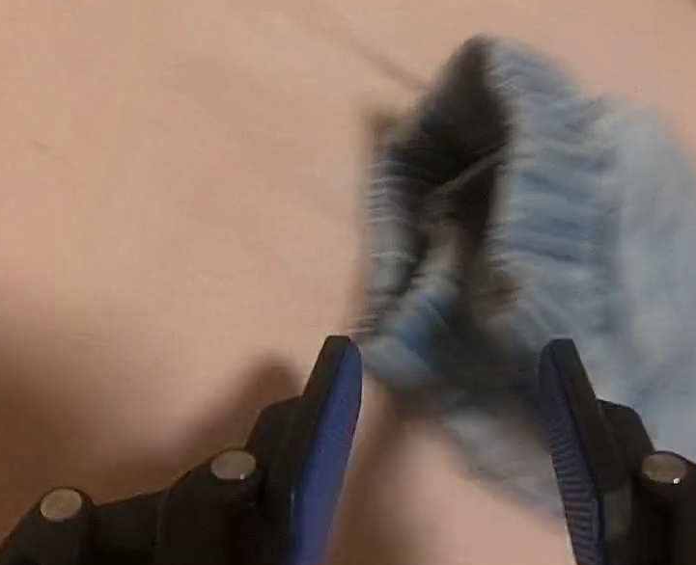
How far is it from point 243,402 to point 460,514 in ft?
0.220

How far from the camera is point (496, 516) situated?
0.159 metres

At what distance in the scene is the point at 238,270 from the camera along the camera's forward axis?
15.6cm

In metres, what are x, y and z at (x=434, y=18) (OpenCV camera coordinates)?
(0.035, -0.115, 0.239)

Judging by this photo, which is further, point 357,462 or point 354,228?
point 354,228

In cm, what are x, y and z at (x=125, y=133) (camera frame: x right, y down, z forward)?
(-6.4, -3.9, 15.5)

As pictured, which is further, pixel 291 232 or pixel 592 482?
pixel 291 232

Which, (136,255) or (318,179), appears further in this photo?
(318,179)

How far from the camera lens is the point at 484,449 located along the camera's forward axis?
0.526 ft

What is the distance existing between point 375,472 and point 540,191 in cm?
8.3

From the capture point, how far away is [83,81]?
154mm

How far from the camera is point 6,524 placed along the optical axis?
0.351 feet

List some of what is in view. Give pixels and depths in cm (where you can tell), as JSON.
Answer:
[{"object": "jeans", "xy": [611, 251]}, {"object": "bed", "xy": [22, 115], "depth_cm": 14.2}]

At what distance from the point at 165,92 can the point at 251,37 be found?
41 mm

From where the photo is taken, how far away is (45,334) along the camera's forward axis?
128 millimetres

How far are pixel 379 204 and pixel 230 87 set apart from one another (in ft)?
0.197

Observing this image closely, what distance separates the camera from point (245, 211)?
164 millimetres

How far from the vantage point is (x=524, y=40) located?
0.265m
